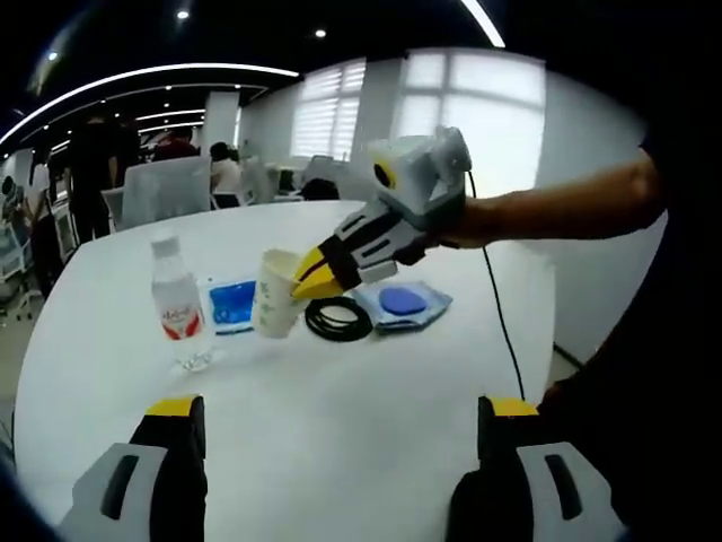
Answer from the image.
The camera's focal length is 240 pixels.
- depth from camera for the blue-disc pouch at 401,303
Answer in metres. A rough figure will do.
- 0.44 metres.
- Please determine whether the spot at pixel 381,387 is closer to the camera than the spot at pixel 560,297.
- Yes.
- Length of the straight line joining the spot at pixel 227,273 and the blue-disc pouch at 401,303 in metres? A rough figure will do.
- 0.36 metres.
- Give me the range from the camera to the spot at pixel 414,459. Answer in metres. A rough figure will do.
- 0.20 metres.
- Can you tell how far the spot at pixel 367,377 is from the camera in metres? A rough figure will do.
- 0.30 metres.
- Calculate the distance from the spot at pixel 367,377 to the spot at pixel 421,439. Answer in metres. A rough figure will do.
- 0.11 metres.
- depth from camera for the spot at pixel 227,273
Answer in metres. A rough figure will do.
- 0.46 metres.
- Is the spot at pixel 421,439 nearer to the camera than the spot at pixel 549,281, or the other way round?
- The spot at pixel 421,439.
